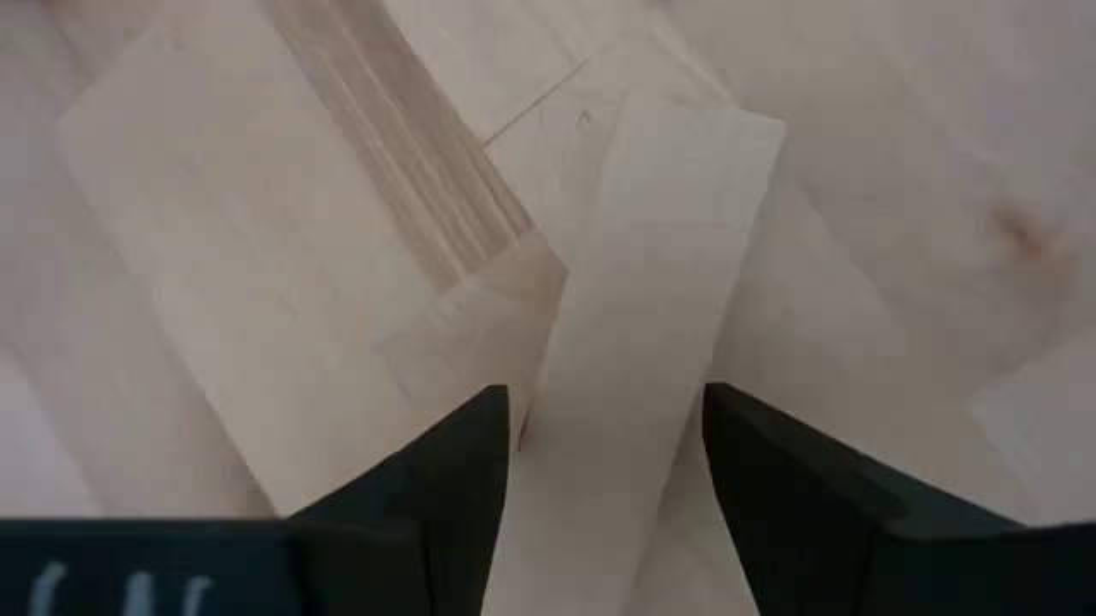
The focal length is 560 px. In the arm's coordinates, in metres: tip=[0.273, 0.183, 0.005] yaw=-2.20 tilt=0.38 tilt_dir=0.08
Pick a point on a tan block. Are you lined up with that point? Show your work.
Tan block: at (643, 344)
Spot straight below the gripper: (606, 400)
Error right in the image ≈ 0.007 m
Error up in the image ≈ 0.011 m
Image right, in the arm's axes = (cos(yaw), sin(yaw)) = (cos(-2.20), sin(-2.20)) = (-0.589, -0.808)
Image up, in the arm's axes = (-sin(yaw), cos(yaw)) = (0.808, -0.589)
Move = error right · image right + error up · image up = 0.007 · (-0.589, -0.808) + 0.011 · (0.808, -0.589) = (0.005, -0.012) m
Goal = tip + move = (0.273, 0.183) + (0.005, -0.012) = (0.278, 0.171) m
Length of the move = √(0.005² + (-0.012)²) = 0.013 m
Lined up (within 0.02 m)? 0.013 < 0.02, so yes
